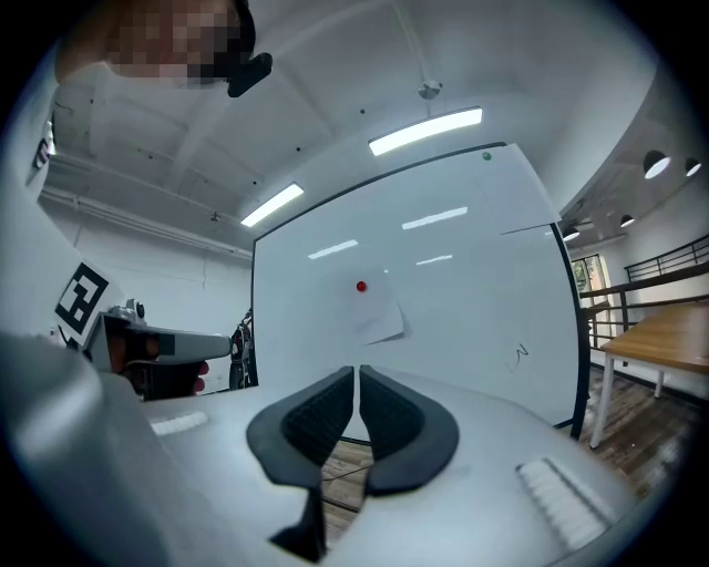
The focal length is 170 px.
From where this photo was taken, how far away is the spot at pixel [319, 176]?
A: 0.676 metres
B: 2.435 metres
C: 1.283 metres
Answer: B
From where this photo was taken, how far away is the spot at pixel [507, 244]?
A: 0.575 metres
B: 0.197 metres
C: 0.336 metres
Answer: C
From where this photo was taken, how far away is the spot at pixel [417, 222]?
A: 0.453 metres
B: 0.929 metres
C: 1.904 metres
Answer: A
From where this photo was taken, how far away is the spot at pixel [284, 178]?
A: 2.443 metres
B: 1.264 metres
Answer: A
